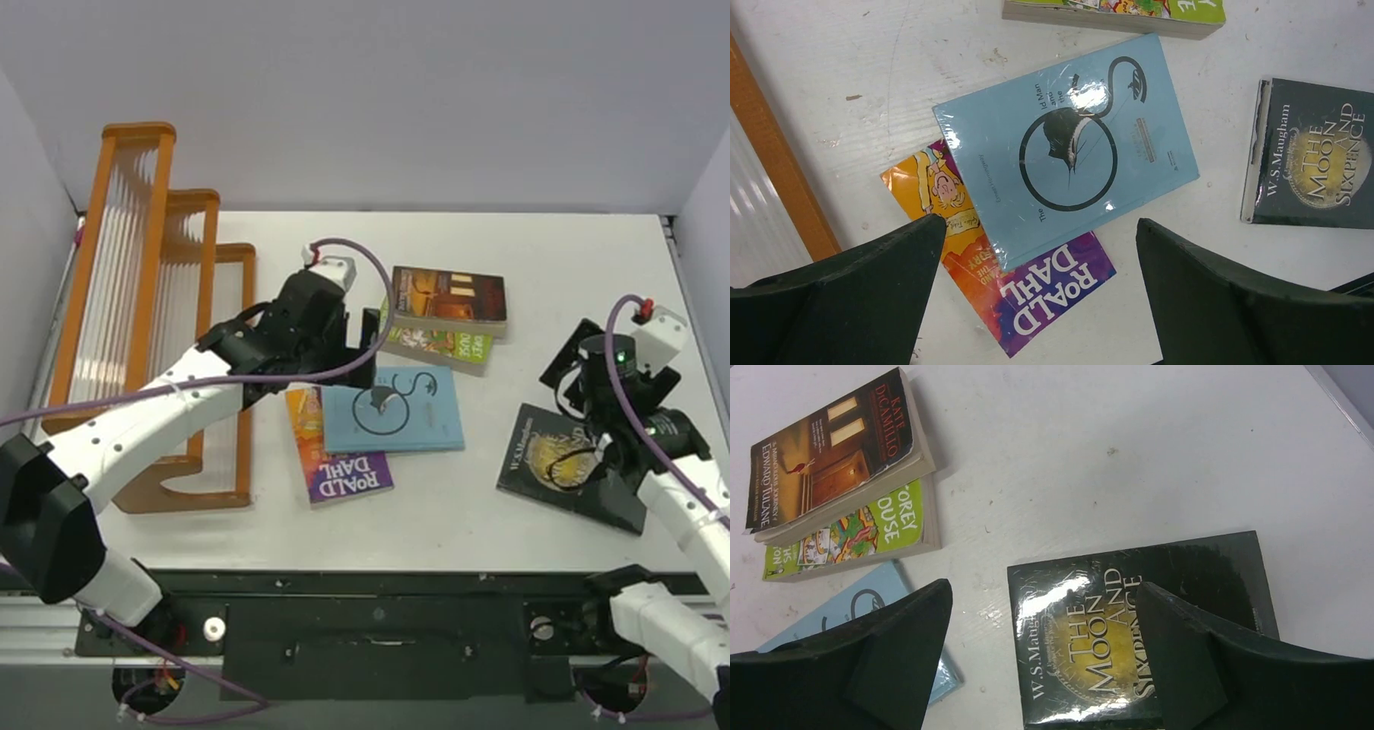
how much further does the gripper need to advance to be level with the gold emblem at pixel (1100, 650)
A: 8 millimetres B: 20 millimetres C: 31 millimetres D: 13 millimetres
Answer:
C: 31 millimetres
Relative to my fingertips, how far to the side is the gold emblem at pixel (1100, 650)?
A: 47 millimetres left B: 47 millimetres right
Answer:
B: 47 millimetres right
